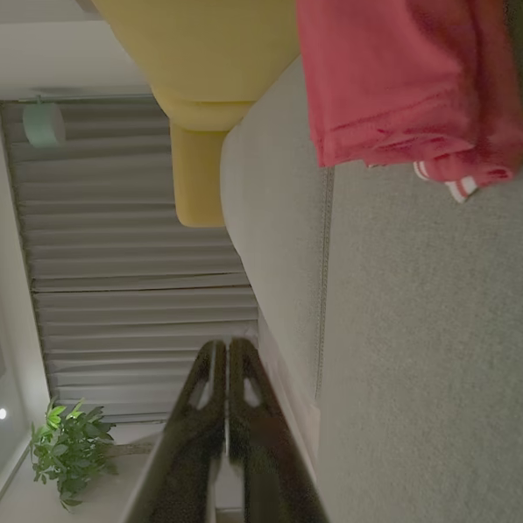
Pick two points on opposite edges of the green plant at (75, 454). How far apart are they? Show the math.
Physical size: about 58.3 cm
Edge pixels: (31, 461), (107, 450)
Apparent size = sqrt((107 - 31)^2 + (461 - 450)^2) = 77 px
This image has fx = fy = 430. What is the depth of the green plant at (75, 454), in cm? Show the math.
Distance = focal length * physical size / apparent size = 430 * 58.3 / 77 = 325.6 cm
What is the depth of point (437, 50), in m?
0.136
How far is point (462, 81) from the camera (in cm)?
13.4
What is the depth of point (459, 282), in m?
0.183
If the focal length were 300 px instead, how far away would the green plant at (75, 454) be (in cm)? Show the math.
Distance = focal length * physical size / apparent size = 300 * 58.3 / 77 = 227.1 cm
